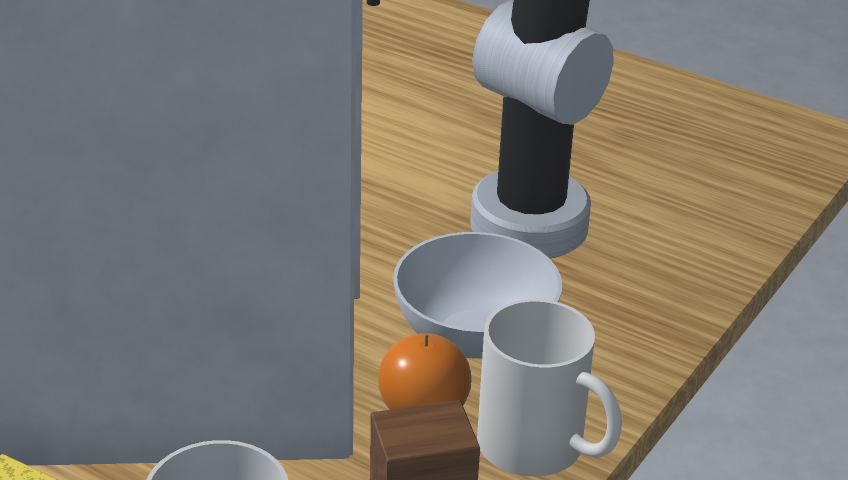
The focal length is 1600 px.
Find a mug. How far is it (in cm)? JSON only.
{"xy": [538, 397], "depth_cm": 109.6}
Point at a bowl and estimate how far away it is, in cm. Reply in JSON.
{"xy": [469, 283], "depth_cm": 130.1}
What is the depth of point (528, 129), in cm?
130.6
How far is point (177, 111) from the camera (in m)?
0.976
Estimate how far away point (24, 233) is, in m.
1.019
